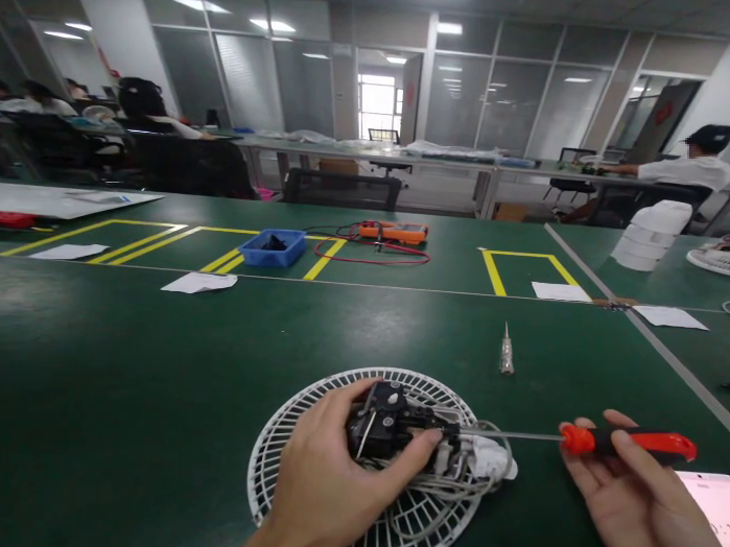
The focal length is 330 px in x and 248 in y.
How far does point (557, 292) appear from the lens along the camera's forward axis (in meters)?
0.606

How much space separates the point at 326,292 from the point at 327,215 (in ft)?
2.421

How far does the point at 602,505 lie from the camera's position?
22.9 centimetres

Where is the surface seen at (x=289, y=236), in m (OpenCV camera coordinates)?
(-0.164, -0.112, 0.802)

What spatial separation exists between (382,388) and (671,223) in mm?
817

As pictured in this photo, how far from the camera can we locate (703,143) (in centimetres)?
188.6

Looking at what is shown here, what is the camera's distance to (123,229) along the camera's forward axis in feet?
3.469

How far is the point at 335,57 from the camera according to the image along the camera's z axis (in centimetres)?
503.4

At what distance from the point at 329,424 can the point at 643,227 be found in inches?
33.91

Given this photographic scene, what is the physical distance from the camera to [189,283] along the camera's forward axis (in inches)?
26.16

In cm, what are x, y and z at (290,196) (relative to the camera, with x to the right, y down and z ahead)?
(-26.4, -37.8, 129.7)

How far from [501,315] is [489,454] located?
0.333 m

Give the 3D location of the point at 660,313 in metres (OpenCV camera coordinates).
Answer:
(0.568, 0.105, 0.541)

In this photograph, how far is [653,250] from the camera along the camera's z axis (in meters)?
0.678

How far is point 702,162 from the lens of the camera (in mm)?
1884

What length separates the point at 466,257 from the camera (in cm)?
79.1
